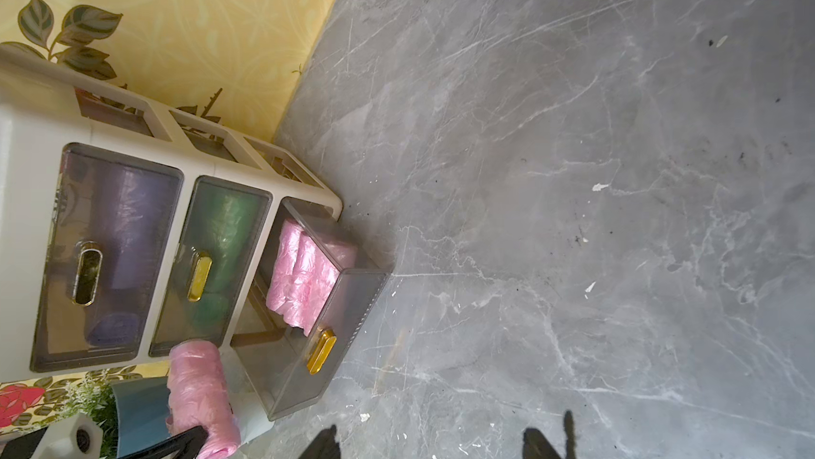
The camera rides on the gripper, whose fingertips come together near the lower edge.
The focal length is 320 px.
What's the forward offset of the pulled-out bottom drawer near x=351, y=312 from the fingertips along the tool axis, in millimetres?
210
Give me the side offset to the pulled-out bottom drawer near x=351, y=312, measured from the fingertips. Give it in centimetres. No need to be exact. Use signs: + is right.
-7
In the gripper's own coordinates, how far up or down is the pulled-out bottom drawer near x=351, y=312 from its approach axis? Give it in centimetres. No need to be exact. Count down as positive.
10
